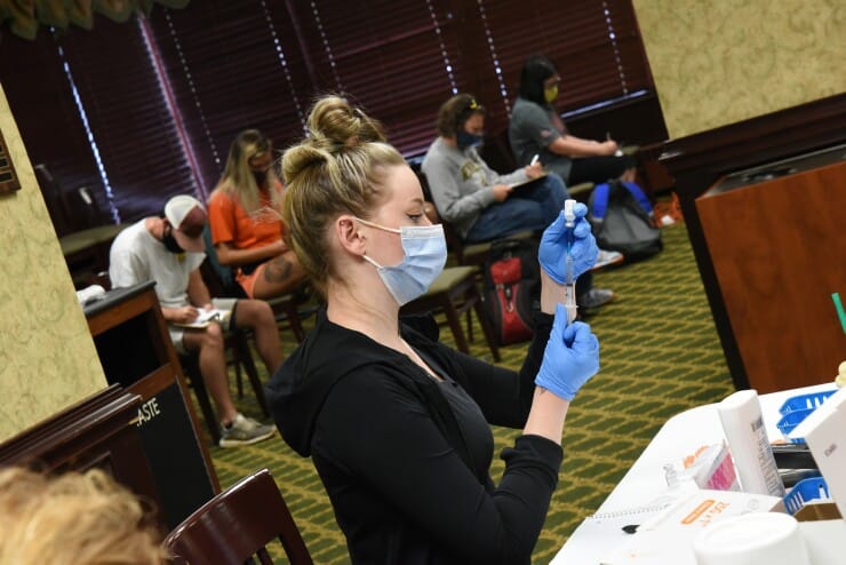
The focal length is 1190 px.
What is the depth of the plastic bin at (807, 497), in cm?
151.7
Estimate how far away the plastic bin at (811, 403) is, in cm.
183.5
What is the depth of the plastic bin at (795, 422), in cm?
174.8
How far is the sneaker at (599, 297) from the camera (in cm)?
642.6
